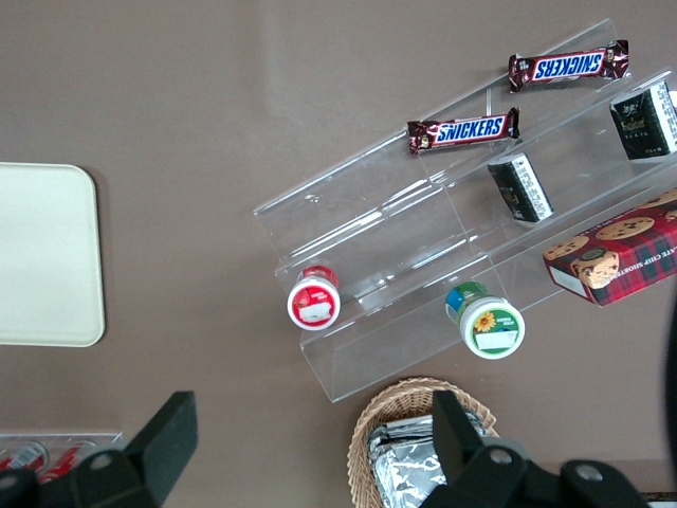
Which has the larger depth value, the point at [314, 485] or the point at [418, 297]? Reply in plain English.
Comparing the point at [418, 297] and the point at [314, 485], the more distant object is the point at [314, 485].
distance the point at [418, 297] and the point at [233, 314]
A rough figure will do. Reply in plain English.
The 3D distance between the point at [418, 297] and the point at [233, 314] comes to 26 centimeters.
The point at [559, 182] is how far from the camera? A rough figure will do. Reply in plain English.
Measured from the camera, the point at [559, 182] is 56 centimeters away.
